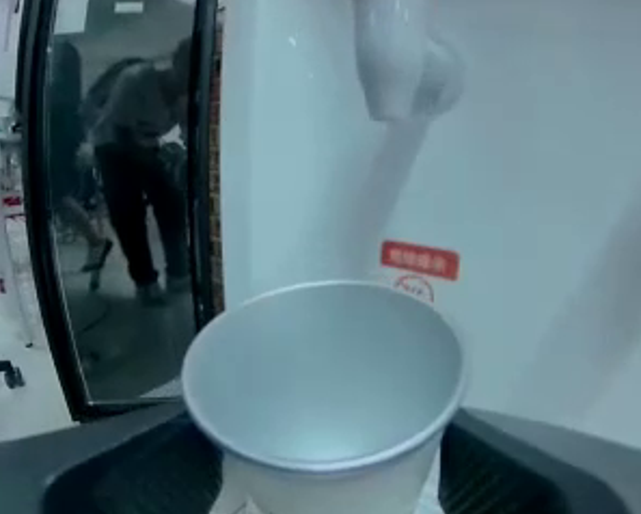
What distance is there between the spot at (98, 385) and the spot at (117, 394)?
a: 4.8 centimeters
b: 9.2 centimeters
a
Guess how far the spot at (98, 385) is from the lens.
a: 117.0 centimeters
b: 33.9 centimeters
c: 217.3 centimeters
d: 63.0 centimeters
d
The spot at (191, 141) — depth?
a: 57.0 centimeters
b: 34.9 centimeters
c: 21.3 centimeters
a
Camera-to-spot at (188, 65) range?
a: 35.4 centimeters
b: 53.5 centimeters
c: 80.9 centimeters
b
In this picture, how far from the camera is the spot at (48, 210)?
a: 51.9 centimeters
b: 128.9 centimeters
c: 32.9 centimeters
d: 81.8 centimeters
a
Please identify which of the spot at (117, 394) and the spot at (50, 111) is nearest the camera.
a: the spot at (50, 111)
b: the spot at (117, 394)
a
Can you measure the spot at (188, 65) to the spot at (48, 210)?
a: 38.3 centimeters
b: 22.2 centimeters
a
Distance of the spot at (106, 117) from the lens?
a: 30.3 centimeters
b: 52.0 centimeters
b
